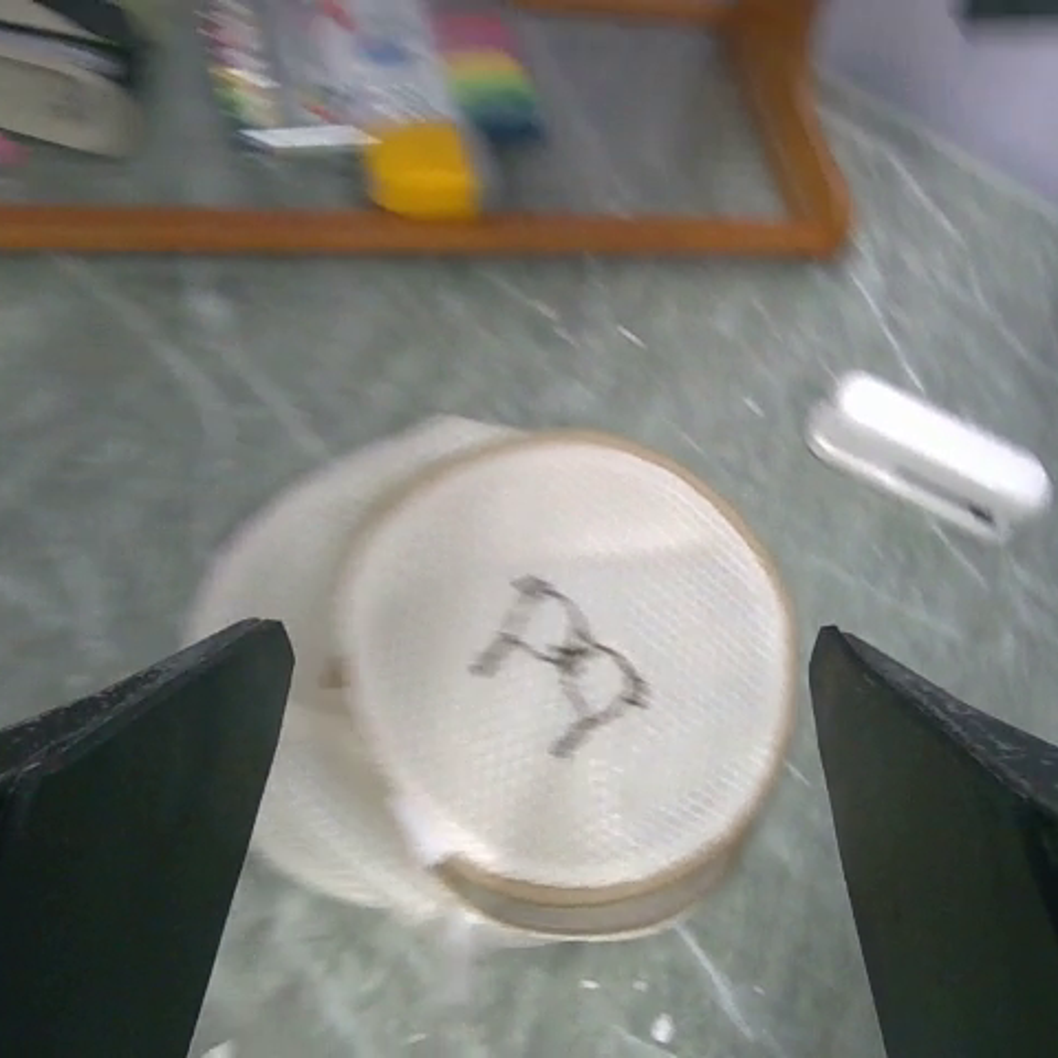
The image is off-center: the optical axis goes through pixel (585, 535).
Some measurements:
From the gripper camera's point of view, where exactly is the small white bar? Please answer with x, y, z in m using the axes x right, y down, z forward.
0.153, -0.034, 0.417
